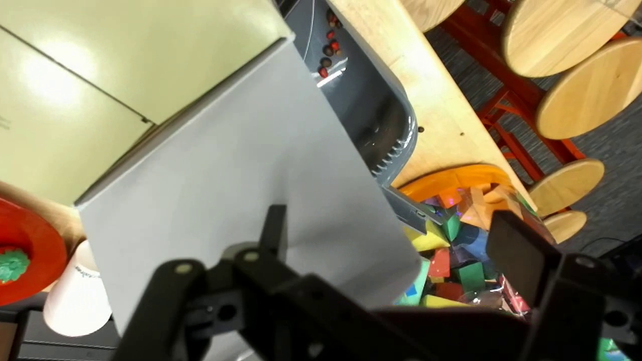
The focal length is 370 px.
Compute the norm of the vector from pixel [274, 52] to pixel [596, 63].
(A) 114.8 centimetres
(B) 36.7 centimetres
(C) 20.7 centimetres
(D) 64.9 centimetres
A

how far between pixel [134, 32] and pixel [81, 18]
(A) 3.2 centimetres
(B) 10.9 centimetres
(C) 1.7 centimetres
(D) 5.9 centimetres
C

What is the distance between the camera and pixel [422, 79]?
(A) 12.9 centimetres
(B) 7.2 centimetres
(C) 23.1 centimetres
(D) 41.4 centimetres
D

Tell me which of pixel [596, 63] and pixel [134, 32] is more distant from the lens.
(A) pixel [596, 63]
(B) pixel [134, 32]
A

